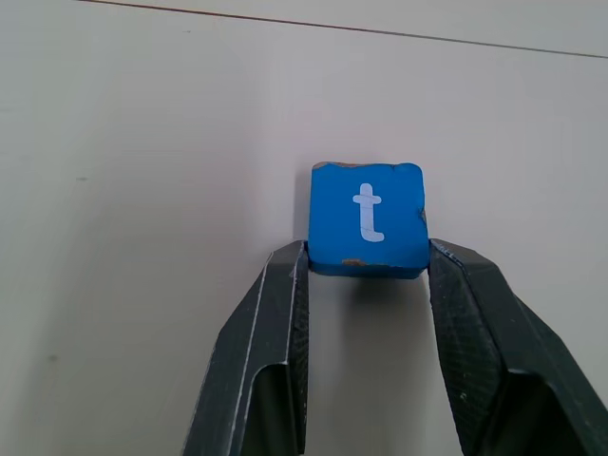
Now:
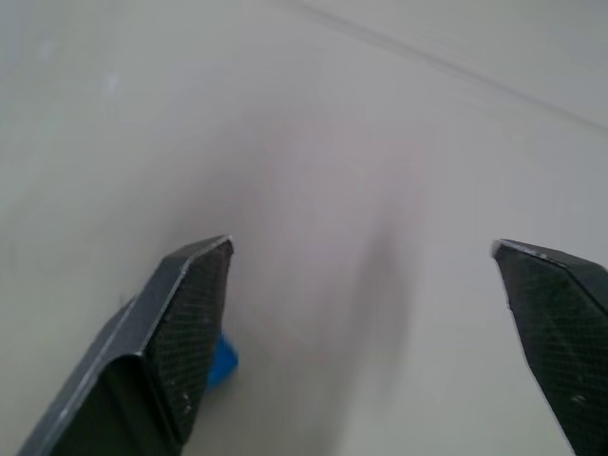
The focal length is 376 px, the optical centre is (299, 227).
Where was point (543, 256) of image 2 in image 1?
on the gripper
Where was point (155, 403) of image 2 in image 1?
on the gripper
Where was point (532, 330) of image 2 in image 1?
on the gripper
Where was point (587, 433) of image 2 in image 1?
on the gripper
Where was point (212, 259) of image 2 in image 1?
on the gripper
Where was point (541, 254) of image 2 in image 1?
on the gripper
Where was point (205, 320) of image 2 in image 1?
on the gripper
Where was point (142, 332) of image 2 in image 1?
on the gripper
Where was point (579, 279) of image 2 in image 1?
on the gripper
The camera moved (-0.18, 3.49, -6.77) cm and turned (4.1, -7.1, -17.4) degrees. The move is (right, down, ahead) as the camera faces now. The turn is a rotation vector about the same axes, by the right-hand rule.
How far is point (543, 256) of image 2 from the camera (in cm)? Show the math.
Same point in image 1: it moves with the camera, so can't triangulate
Estimated depth ~ 7.8 cm
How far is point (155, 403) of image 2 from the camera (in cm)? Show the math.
Same point in image 1: it moves with the camera, so can't triangulate
Estimated depth ~ 6.1 cm
